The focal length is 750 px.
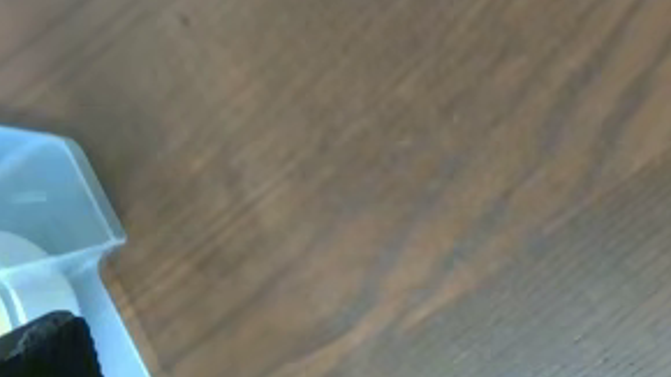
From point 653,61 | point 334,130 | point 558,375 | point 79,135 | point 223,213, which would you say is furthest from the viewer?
point 79,135

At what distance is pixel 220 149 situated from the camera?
1.173 ft

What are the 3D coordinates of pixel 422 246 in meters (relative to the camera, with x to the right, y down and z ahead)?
(0.038, 0.024, 0.320)

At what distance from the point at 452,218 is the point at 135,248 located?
157 millimetres

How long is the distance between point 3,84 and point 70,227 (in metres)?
0.093

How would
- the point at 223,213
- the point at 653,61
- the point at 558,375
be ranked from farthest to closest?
the point at 223,213
the point at 558,375
the point at 653,61

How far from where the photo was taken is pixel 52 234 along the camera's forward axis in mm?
366

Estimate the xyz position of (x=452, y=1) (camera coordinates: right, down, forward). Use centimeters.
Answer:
(4.9, -7.9, 30.8)

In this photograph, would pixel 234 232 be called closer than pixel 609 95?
No

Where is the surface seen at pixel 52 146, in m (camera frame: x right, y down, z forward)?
(-0.135, -0.021, 0.386)

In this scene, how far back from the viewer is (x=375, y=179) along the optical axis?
327 millimetres

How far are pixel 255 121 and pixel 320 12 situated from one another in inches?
2.27

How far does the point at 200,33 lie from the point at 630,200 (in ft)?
0.684

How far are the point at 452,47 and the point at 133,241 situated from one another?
7.09 inches

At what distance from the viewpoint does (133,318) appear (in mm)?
381

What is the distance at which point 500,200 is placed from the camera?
304 mm

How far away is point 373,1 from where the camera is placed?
0.323m

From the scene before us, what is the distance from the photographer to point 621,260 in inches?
11.26

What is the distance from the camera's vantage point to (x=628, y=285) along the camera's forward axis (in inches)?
11.24

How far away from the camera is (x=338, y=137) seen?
333 mm

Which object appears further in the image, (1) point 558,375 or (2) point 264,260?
(2) point 264,260

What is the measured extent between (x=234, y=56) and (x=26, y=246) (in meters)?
0.122
